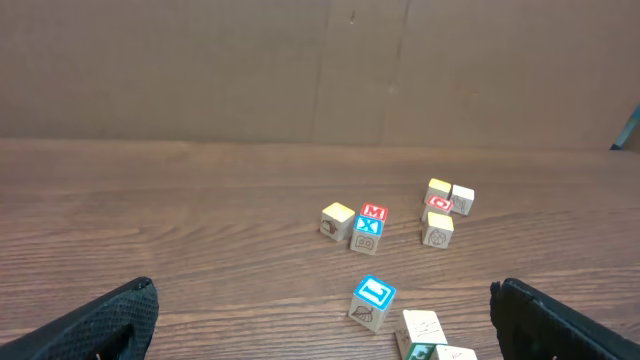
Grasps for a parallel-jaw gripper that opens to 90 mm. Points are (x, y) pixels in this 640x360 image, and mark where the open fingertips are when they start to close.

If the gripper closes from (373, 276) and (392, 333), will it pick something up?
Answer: No

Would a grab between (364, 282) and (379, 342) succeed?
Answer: Yes

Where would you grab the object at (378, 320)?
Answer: [[346, 334], [401, 296]]

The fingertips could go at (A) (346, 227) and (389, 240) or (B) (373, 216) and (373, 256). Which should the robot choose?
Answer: B

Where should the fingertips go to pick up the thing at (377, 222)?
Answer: [[352, 218], [387, 245]]

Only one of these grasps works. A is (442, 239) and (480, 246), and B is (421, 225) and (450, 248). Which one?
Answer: B

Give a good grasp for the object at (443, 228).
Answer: [[413, 231], [455, 240]]

